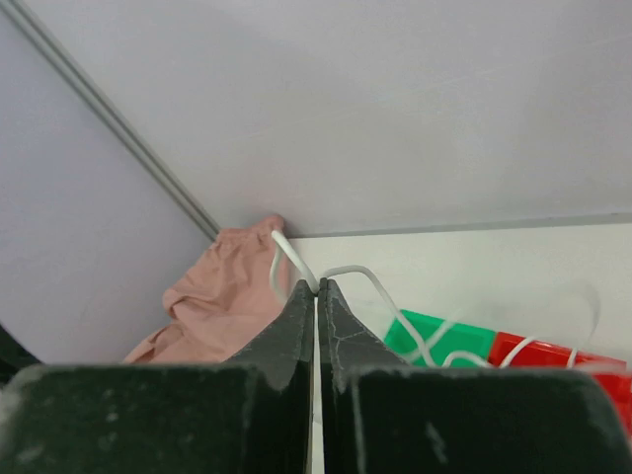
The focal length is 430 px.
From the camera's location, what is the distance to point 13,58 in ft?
2.37

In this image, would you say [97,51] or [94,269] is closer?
[97,51]

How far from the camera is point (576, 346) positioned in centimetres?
47.0

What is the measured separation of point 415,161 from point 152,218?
573mm

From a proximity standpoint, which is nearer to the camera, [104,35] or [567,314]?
[567,314]

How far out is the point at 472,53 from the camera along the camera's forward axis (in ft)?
1.64

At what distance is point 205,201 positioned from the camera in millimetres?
968

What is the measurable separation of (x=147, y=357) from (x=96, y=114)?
48.0cm

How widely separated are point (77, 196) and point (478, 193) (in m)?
0.71

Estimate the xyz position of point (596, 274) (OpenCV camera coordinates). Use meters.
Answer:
(0.346, 0.045, 0.517)

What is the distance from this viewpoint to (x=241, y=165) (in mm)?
820

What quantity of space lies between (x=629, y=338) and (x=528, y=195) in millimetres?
237

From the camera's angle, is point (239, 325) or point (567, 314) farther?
point (239, 325)

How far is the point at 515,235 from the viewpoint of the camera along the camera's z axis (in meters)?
0.62

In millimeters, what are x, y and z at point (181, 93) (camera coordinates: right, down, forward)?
(-232, -248, 736)

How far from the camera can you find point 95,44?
0.73m

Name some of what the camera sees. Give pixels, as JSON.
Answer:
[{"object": "single white cable", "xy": [383, 292]}]

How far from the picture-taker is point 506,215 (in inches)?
25.79
